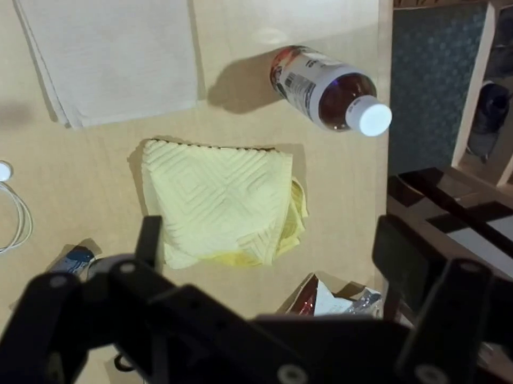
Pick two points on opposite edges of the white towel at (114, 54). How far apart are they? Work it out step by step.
Real span ≈ 18.5 cm
Edges: (37, 65), (192, 43)
Span in pixels = √((192 - 37)² + (65 - 43)²) = 157 px
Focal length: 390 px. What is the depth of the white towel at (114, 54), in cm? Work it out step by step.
Distance = focal length · real span / span in pixels = 390 · 18.5 / 157 = 46.0 cm
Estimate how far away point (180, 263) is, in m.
0.609
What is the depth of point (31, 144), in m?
0.516
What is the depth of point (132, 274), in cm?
11.1
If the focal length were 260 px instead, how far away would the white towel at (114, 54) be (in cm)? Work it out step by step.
Distance = focal length · real span / span in pixels = 260 · 18.5 / 157 = 30.6 cm
